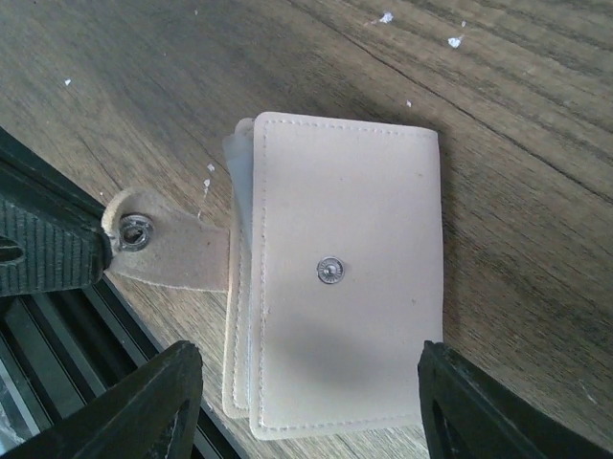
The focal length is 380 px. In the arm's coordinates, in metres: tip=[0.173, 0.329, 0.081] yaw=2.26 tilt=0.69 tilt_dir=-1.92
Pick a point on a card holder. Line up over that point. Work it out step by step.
Card holder: at (335, 284)
Where the gripper would land: (344, 346)
Error right in the image ≈ -0.002 m
Error up in the image ≈ 0.020 m
Image right, in the arm's axes = (cos(yaw), sin(yaw)) = (cos(2.26), sin(2.26)) = (-0.636, 0.772)
Image up, in the arm's axes = (-sin(yaw), cos(yaw)) = (-0.772, -0.636)
Move = error right · image right + error up · image up = -0.002 · (-0.636, 0.772) + 0.020 · (-0.772, -0.636) = (-0.014, -0.014) m
New position = tip + move = (0.173, 0.329) + (-0.014, -0.014) = (0.159, 0.315) m
Distance to move = √((-0.014)² + (-0.014)²) = 0.01980 m
Lined up before the move (within 0.02 m)? 0.01980 < 0.02, so yes
